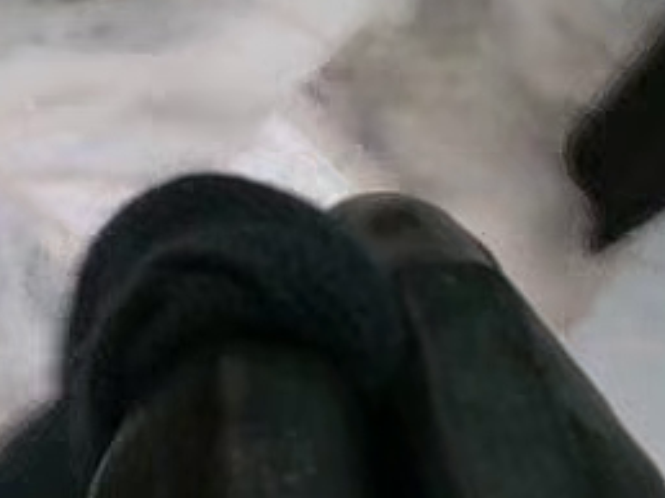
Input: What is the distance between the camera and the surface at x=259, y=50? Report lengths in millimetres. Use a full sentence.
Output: The camera sees the surface at x=259, y=50 at a depth of 947 millimetres.
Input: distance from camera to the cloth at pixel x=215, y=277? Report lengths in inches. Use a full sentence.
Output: From the viewpoint of this photo, the cloth at pixel x=215, y=277 is 2.5 inches away.
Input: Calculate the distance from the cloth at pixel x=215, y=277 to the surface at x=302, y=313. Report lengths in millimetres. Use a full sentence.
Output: The vector from the cloth at pixel x=215, y=277 to the surface at x=302, y=313 has a length of 6 millimetres.
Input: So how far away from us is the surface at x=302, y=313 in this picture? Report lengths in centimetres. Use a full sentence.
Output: Seen from the camera, the surface at x=302, y=313 lies at a depth of 6.4 centimetres.
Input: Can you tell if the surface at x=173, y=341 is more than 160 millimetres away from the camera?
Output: No
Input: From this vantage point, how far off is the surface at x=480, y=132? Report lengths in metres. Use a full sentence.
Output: Along the camera's viewing axis, the surface at x=480, y=132 is 0.946 metres out.
